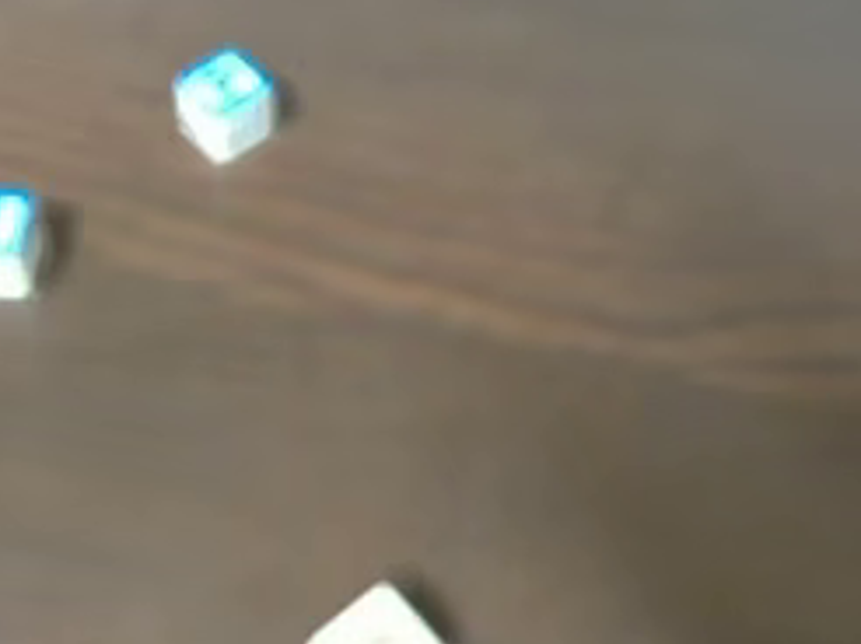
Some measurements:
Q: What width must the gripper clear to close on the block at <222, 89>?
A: around 42 mm
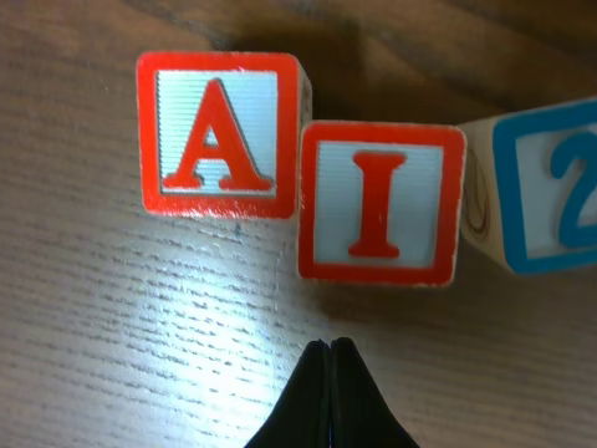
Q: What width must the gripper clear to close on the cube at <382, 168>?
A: around 29 mm
